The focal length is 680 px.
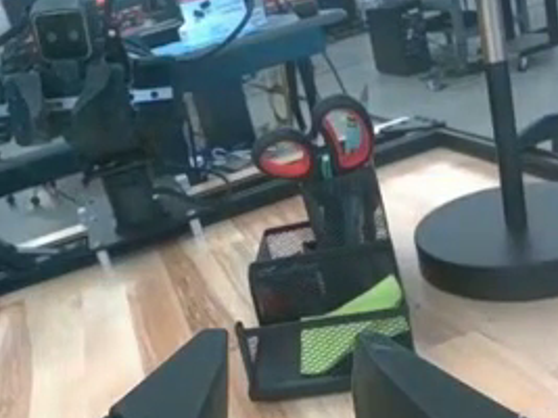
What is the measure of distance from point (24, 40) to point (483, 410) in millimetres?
580

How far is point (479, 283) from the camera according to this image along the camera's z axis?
1.560 ft

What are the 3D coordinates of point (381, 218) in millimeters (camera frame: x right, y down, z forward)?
(76, 8, 518)

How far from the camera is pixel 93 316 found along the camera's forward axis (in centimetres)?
59.9

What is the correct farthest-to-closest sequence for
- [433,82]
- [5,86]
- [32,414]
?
[433,82], [5,86], [32,414]

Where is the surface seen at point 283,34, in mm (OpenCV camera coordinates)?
(4, -303, 1200)

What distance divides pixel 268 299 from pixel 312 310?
34 mm

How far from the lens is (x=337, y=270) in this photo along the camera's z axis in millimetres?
497

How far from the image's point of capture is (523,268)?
45.8 cm

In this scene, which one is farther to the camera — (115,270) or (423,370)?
(115,270)

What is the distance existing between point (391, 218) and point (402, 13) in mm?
4049

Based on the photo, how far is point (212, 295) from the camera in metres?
0.584

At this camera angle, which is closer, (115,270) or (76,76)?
(76,76)

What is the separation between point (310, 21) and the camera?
122.3 cm

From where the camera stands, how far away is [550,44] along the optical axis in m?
4.800

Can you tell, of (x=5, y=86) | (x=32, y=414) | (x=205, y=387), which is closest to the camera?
(x=205, y=387)

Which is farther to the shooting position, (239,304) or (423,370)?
(239,304)

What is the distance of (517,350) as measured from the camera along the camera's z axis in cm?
41.2

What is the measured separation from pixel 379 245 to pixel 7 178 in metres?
0.825

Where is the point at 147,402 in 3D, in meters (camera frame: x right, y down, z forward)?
(-0.015, 0.022, 0.076)

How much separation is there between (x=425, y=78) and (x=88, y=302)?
13.247 feet

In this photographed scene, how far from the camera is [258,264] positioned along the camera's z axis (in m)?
0.513

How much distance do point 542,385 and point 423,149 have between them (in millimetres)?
476
